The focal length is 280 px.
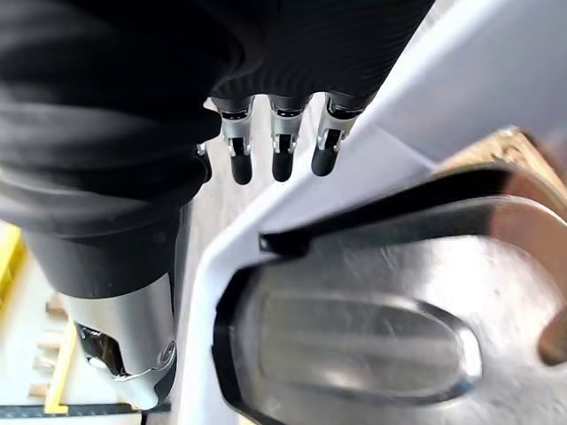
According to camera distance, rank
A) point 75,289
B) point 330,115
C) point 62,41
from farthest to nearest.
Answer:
point 330,115 → point 75,289 → point 62,41

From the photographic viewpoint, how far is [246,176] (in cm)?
17.4

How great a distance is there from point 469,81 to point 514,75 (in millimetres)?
21

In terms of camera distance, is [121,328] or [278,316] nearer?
[121,328]

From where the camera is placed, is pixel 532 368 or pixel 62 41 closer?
pixel 62 41

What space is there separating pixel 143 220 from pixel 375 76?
0.259ft

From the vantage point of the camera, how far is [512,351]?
0.143 m

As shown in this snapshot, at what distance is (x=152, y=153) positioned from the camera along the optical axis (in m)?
0.052

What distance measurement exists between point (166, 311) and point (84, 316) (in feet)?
0.062

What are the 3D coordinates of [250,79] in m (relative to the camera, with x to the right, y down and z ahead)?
(-0.006, -0.042, 0.080)

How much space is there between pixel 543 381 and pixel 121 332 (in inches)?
7.27

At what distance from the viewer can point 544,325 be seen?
136mm

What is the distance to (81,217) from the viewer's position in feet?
0.167

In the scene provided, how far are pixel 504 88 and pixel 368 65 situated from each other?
0.435 ft

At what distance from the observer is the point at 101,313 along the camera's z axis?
66mm

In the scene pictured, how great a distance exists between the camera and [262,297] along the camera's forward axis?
0.302m

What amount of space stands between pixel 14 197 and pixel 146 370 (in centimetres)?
5.6

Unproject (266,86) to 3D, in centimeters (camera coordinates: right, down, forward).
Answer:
(-0.1, -4.2, 8.5)

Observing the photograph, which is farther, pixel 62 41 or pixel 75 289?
pixel 75 289

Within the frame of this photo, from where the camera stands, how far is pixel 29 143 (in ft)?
0.146

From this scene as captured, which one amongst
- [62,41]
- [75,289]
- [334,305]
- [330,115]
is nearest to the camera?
[62,41]

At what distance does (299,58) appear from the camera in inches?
2.92

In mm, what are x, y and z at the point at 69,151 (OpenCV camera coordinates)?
(-33, -12, 46)
